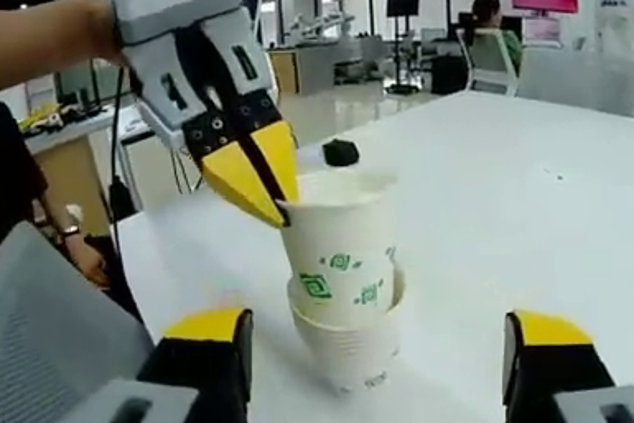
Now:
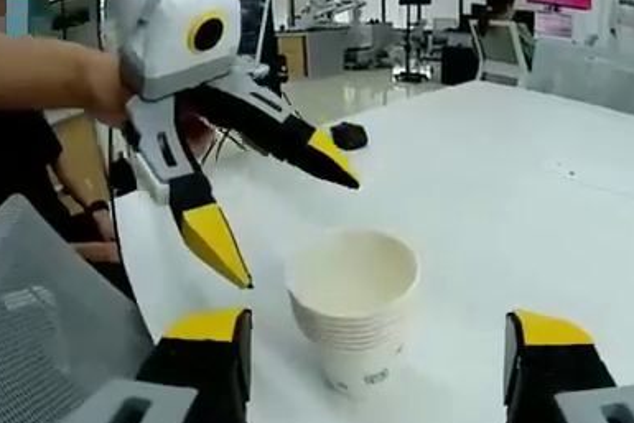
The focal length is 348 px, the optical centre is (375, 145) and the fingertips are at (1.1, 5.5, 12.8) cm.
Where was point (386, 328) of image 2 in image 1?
[382, 332]
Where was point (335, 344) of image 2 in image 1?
[334, 348]
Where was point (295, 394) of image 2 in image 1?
[296, 396]
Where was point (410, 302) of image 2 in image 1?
[406, 306]
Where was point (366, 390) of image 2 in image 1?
[365, 393]
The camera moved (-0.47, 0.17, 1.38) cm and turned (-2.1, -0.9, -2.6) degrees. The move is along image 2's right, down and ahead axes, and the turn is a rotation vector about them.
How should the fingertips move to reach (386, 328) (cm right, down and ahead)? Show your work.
Match in image 1: (382, 332)
Lens distortion: too large to triangulate
Depth ≈ 16.5 cm
Right of the camera ≈ 0.6 cm
Down from the camera ≈ 9.6 cm
From the fingertips = (right, down, depth) - fingertips = (0.6, 9.6, 16.5) - (1.1, 5.5, 12.8) = (-0.5, 4.1, 3.7) cm
Between the fingers? no
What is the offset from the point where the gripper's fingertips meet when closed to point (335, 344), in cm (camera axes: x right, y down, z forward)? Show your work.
Match in image 1: (334, 348)
Lens distortion: too large to triangulate
Depth ≈ 17.2 cm
Right of the camera ≈ -2.3 cm
Down from the camera ≈ 11.2 cm
From the fingertips = (right, down, depth) - fingertips = (-2.3, 11.2, 17.2) - (1.1, 5.5, 12.8) = (-3.4, 5.7, 4.4) cm
Between the fingers? no
